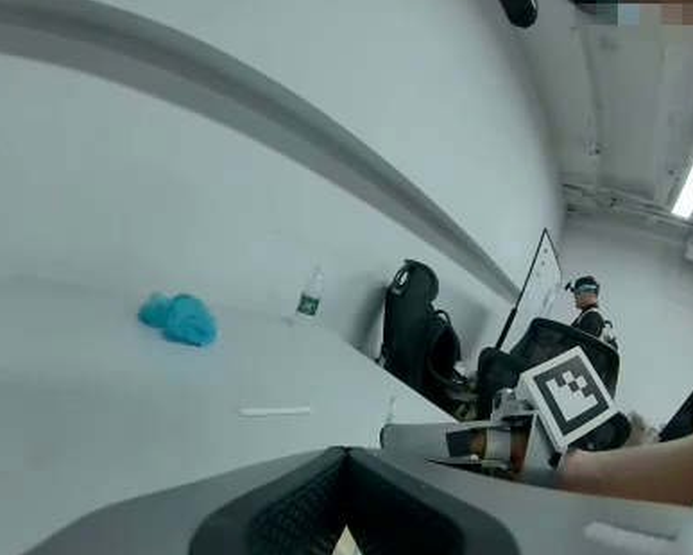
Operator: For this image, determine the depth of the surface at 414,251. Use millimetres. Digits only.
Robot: 1610
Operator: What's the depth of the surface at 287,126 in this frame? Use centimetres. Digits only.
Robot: 96.0
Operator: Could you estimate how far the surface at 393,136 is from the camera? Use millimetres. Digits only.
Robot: 1104
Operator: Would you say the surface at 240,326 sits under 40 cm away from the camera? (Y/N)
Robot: N
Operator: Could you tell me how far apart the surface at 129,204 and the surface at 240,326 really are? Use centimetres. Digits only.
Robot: 52.1
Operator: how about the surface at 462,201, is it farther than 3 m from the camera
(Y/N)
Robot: N
